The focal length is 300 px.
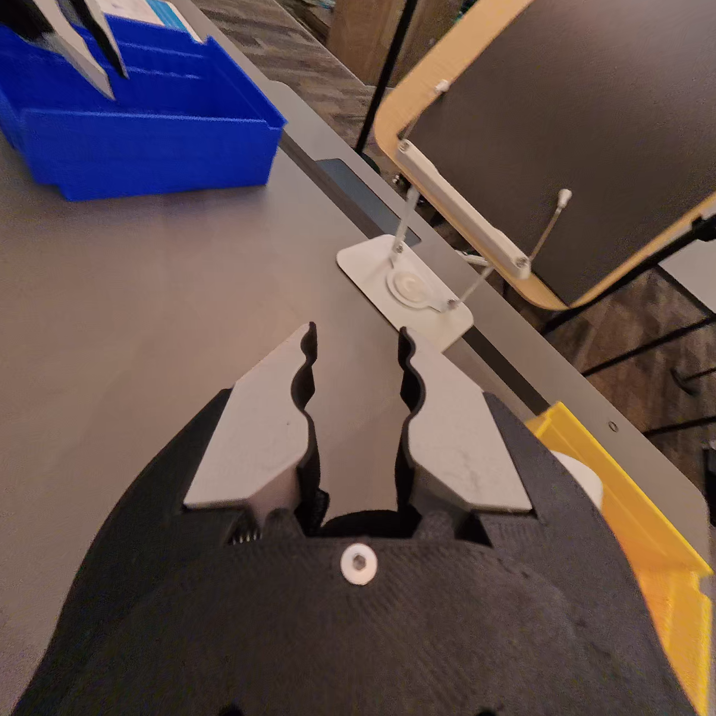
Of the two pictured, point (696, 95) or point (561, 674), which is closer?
point (561, 674)

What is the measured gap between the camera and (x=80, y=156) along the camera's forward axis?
31.7 cm

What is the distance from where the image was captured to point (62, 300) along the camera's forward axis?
298mm

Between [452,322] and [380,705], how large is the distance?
503mm

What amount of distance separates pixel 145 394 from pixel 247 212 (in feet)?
1.007

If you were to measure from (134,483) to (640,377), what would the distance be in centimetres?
287.4

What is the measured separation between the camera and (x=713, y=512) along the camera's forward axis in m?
1.644

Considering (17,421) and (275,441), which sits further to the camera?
(17,421)

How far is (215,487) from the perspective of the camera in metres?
0.065

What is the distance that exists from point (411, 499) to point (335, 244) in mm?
478

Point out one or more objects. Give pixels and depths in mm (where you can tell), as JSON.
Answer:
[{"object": "yellow bin", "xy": [619, 503], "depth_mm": 340}, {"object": "bare grey table", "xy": [155, 290], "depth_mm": 339}, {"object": "white roll", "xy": [581, 480]}, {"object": "blue bin", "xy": [155, 155], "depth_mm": 359}, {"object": "tilted dark board", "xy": [562, 135], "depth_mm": 330}]

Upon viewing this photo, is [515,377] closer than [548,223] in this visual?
No

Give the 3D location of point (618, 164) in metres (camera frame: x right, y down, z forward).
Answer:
(0.276, -0.205, 0.318)

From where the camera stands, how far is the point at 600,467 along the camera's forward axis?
0.340 meters

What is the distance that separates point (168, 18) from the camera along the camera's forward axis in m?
0.678

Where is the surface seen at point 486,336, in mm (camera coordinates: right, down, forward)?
(226, -37, 526)

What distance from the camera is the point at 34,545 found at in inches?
8.38

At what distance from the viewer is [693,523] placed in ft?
1.606
